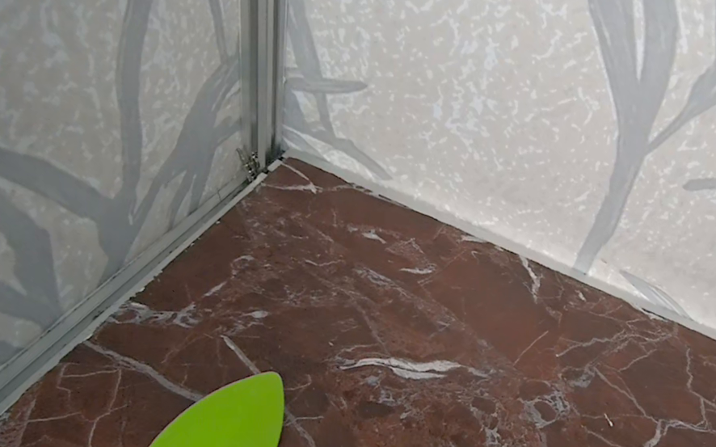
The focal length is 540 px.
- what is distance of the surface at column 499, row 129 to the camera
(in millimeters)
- Approximately 556 millimeters.
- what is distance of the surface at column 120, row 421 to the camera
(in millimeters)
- Close to 401 millimeters.
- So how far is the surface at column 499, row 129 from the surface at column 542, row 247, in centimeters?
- ~14 centimeters
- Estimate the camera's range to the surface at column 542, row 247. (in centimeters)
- It's about 60 centimeters away.
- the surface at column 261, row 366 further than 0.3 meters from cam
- Yes.
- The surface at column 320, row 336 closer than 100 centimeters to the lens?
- Yes.
